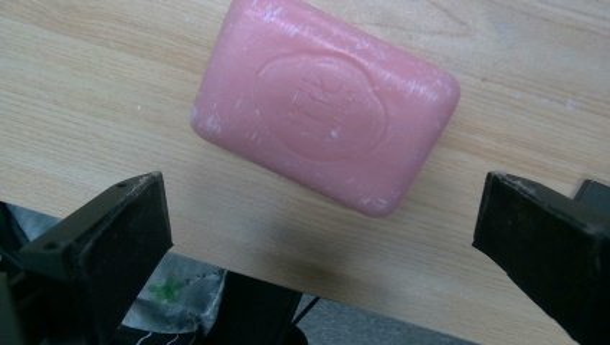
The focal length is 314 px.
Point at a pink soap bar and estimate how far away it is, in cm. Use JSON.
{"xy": [326, 104], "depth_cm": 9.5}
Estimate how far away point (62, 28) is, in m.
0.125
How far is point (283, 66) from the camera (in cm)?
9.4
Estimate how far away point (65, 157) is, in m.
0.138
